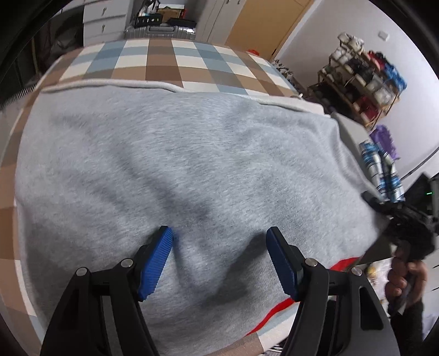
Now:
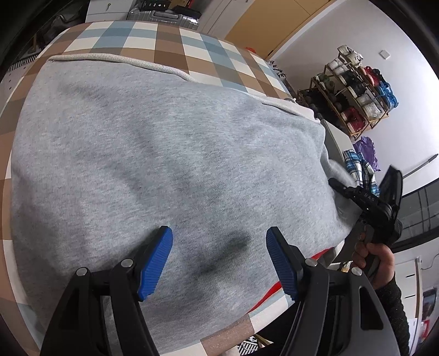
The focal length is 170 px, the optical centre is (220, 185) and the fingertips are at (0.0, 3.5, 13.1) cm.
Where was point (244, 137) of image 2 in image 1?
[238, 144]
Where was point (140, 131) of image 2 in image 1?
[120, 154]
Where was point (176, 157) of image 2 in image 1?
[156, 175]
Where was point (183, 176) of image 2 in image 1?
[166, 194]
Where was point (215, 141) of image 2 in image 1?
[199, 152]
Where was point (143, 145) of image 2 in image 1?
[124, 167]
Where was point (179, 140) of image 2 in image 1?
[159, 157]
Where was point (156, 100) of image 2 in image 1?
[134, 118]
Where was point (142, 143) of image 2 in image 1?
[124, 165]
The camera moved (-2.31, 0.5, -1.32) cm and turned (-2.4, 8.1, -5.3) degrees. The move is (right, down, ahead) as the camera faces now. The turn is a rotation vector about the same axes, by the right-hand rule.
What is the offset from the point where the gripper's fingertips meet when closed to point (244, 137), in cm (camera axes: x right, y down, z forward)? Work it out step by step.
Match in image 1: (238, 144)
Lens distortion: small
Without the rotation = (238, 144) rotated by (2.4, -8.1, 5.3) degrees = (218, 137)
Shift in x = 218 − 244 = -26 px
Pixels from centre = 218 − 220 = -2 px
Depth = (focal length × move right − pixels from centre × move ahead) / shift = (170 × (-2.31) − (-2) × (-1.32)) / (-26) = (-392.7 − 2.64) / (-26) = -395.34 / (-26) = 15.2 cm
Right of the camera ≈ 2.3 cm
Down from the camera ≈ -4.5 cm
From the fingertips = (right, down, depth) − fingertips = (2.3, -4.5, 15.2) − (0.0, 3.5, 13.1) = (2.3, -8.0, 2.1) cm
If I closed now, would that point be between the fingertips? no
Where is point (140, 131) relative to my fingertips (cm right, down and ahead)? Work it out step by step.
Match in image 1: (120, 154)
Lens distortion: too large to triangulate
Depth ≈ 11.2 cm
Right of the camera ≈ -6.0 cm
Down from the camera ≈ -4.1 cm
From the fingertips = (right, down, depth) − fingertips = (-6.0, -4.1, 11.2) − (0.0, 3.5, 13.1) = (-6.0, -7.6, -1.9) cm
If I closed now, would that point be between the fingertips? no
